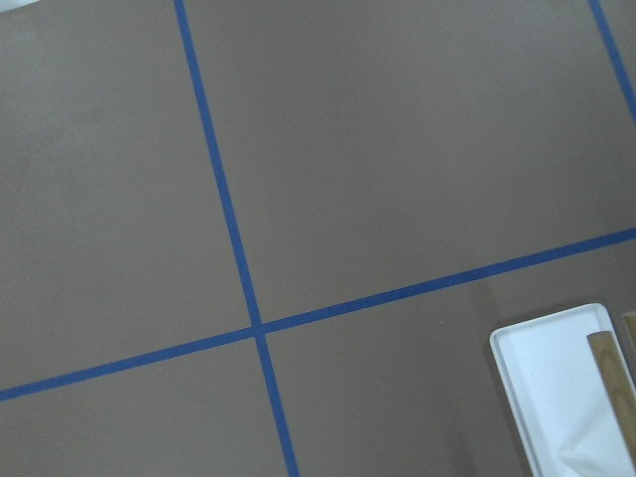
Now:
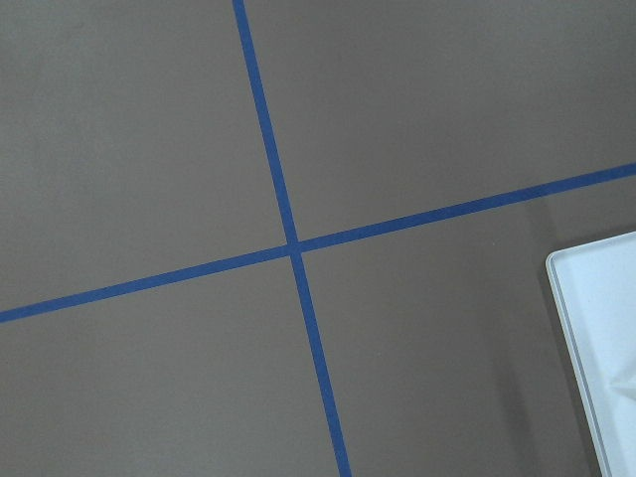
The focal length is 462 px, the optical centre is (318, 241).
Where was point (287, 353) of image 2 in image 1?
[254, 429]
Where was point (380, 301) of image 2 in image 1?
[338, 378]
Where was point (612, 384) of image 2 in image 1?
[558, 452]
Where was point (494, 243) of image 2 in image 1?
[442, 322]
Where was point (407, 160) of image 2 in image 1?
[360, 246]
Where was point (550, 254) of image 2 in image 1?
[493, 332]
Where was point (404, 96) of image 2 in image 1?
[356, 188]
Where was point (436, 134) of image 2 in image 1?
[385, 222]
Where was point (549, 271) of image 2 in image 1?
[493, 348]
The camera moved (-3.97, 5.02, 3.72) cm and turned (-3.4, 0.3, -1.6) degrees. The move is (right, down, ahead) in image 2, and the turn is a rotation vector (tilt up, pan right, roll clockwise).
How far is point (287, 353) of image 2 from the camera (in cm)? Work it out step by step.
Same point in image 1: (254, 429)
Lens distortion: small
Without the rotation = (254, 429) rotated by (3.4, -0.3, 1.6) degrees = (248, 396)
Parallax in y = 396 - 353 = 43 px
Pixels from centre = 396 - 241 = 155 px
Depth = (focal length * move down - pixels from centre * move ahead) / parallax = (462 * 5.02 - 155 * 3.72) / 43 = (2319.24 - 576.6) / 43 = 1742.64 / 43 = 40.5 cm
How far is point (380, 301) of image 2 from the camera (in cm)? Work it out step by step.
Same point in image 1: (338, 378)
Lens distortion: small
Without the rotation = (338, 378) rotated by (3.4, -0.3, 1.6) degrees = (332, 349)
Parallax in x = 332 - 380 = -48 px
Pixels from centre = 332 - 318 = 14 px
Depth = (focal length * move right - pixels from centre * move ahead) / parallax = (462 * (-3.97) - 14 * 3.72) / (-48) = (-1834.14 - 52.08) / (-48) = -1886.22 / (-48) = 39.3 cm
